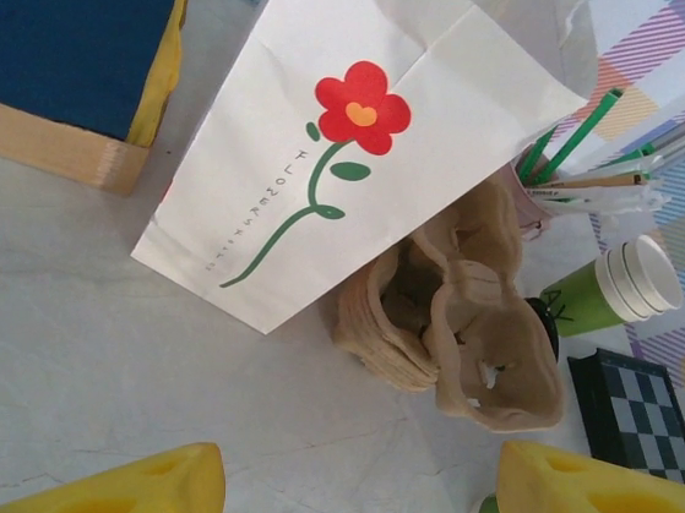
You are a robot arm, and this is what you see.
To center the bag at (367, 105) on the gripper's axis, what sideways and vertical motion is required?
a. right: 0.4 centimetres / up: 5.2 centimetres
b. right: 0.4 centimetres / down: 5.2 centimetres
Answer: a
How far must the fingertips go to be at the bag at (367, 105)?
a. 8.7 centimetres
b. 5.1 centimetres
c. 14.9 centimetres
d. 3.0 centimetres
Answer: c
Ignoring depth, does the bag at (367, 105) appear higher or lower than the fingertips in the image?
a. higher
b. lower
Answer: a
